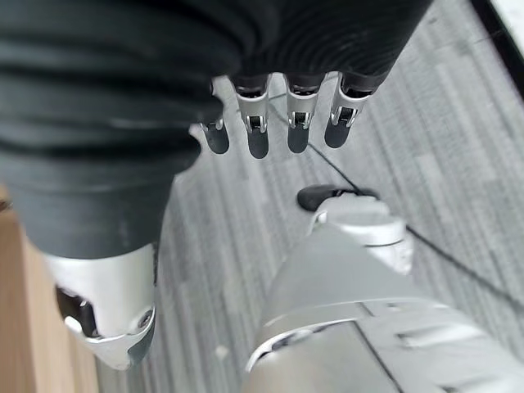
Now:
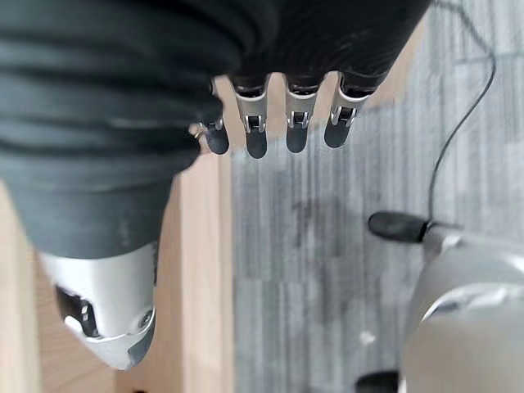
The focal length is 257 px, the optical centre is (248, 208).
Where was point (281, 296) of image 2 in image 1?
hidden
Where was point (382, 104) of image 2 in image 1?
hidden
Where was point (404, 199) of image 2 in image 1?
[227, 217]
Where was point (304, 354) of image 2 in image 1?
[171, 390]
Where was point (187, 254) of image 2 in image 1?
[36, 315]
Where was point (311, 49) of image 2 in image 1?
on the gripper
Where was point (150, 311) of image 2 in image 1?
on the gripper
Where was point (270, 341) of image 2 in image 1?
[138, 387]
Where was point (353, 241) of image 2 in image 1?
[196, 262]
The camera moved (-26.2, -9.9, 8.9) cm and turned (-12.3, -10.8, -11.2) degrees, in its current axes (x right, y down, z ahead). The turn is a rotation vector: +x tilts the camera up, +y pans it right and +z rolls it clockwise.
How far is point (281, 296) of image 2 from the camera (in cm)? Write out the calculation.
Match in image 1: hidden, so can't triangulate
Estimated depth: about 65.7 cm
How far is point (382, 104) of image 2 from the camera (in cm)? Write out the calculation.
Match in image 1: hidden, so can't triangulate
Estimated depth: about 56.4 cm
